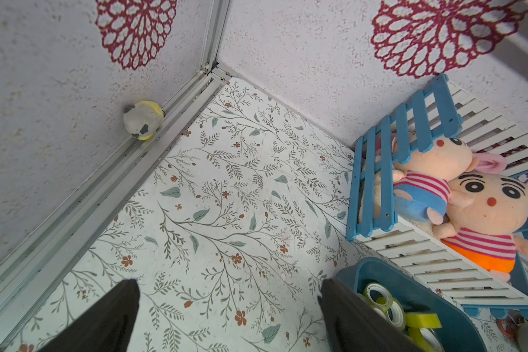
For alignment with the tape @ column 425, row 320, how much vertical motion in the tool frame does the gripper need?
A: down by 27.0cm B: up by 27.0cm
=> A
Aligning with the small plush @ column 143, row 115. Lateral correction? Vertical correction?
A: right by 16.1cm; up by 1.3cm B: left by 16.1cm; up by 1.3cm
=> B
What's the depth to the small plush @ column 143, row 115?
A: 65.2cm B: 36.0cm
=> B
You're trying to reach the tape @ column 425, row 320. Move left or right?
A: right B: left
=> A
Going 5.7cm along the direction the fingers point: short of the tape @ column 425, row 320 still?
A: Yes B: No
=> A
